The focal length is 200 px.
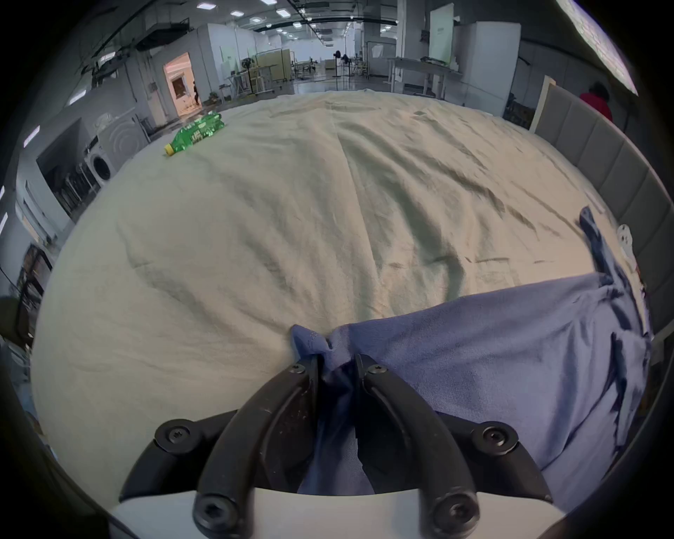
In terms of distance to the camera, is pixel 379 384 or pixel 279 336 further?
pixel 279 336

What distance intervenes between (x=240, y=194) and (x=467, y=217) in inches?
8.52

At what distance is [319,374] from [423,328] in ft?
0.193

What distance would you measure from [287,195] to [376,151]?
0.422 feet

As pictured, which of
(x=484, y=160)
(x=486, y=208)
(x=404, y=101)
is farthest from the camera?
(x=404, y=101)

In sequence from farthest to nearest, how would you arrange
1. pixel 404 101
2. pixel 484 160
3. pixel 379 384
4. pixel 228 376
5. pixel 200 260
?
1. pixel 404 101
2. pixel 484 160
3. pixel 200 260
4. pixel 228 376
5. pixel 379 384

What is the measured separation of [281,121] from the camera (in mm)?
310

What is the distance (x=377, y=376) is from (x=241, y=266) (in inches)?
4.30

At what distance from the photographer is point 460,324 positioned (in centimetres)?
9.7

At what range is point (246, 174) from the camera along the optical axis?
195 millimetres

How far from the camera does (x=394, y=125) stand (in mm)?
275

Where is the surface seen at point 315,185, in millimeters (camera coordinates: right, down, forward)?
(-21, -79, 175)

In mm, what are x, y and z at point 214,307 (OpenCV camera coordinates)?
(-79, 24, 112)

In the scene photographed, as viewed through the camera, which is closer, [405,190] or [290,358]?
[290,358]

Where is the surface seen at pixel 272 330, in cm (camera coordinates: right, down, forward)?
(-3.6, 3.4, 10.5)

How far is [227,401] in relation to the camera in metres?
0.081

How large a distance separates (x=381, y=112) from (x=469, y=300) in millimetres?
421

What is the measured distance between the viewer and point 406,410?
54 mm

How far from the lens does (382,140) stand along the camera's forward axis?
0.763ft

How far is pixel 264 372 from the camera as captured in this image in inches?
3.64

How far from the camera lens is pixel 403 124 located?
0.284 meters

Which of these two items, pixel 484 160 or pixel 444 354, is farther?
pixel 484 160

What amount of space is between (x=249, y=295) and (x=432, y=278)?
0.384ft
